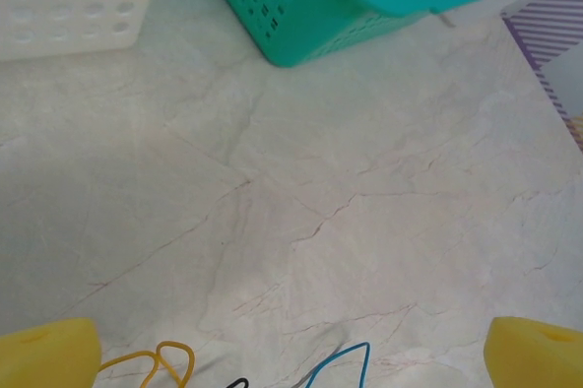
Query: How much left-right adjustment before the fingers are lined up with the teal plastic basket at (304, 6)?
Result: right by 9 millimetres
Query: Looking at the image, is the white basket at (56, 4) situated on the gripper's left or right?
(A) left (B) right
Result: (A)
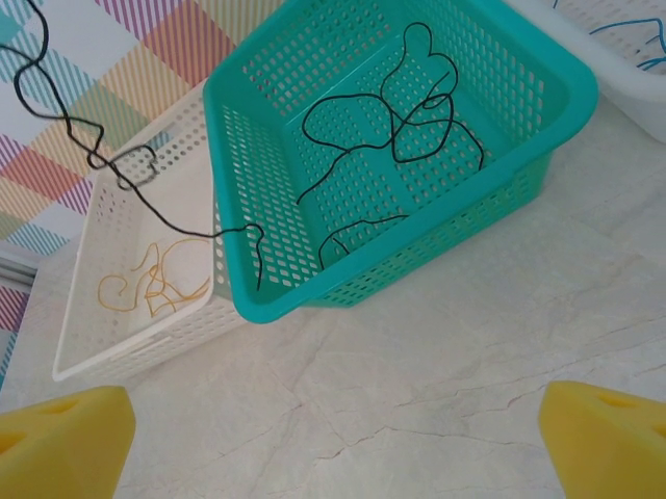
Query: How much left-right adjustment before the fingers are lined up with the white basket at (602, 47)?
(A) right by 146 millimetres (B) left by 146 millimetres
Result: (A)
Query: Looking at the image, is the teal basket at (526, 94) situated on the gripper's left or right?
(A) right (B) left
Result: (A)
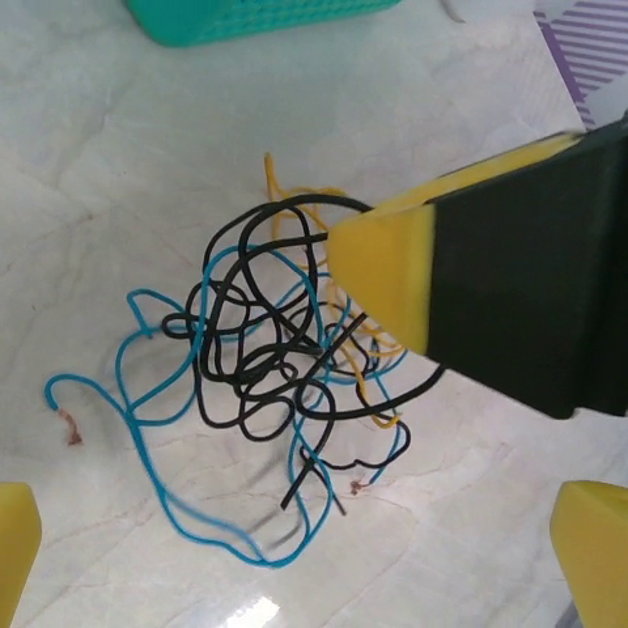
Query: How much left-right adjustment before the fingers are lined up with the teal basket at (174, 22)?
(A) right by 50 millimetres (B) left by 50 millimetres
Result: (B)
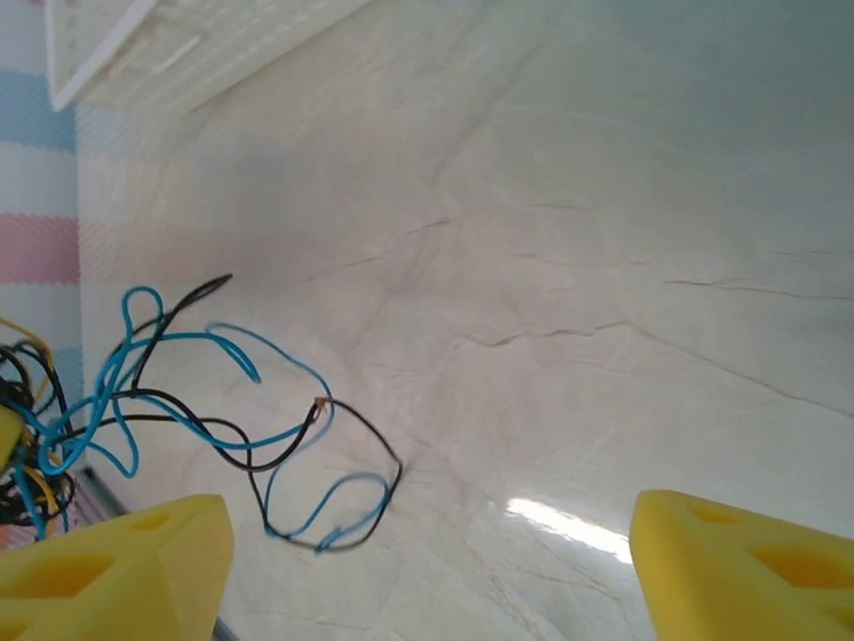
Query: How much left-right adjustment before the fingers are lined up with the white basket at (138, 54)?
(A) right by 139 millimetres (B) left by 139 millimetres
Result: (B)
